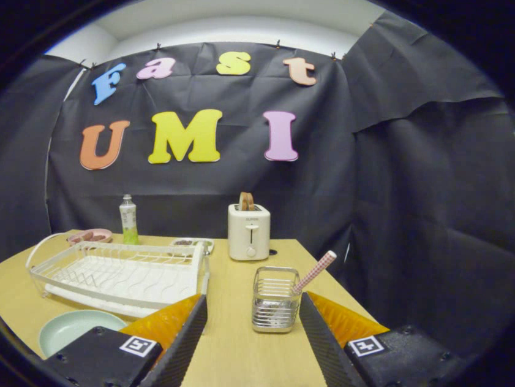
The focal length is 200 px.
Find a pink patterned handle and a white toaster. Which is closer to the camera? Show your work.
Pink patterned handle: at (327, 259), depth ≈ 25.8 cm
White toaster: at (248, 222), depth ≈ 56.3 cm
Comparison: 25.8 < 56.3
Answer: pink patterned handle
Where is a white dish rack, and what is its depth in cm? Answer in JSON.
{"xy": [124, 278], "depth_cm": 36.8}
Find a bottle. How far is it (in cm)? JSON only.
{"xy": [126, 208], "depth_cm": 57.4}
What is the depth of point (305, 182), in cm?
96.3
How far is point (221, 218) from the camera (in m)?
0.913
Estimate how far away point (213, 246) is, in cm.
70.0
